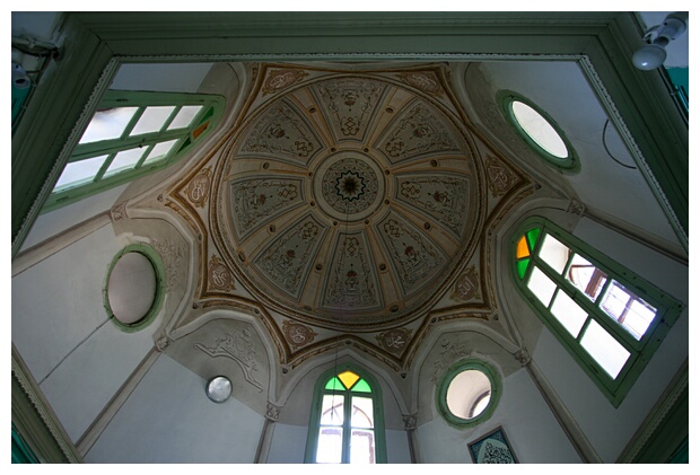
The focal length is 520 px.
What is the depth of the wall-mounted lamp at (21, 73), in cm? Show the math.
Endpoints: (20, 64), (20, 89)
True size ~ 18.3 cm
Apparent size = 89 - 64 = 25 px
Depth = focal length * true size / apparent size = 520 * 18.3 / 25 = 380.6 cm
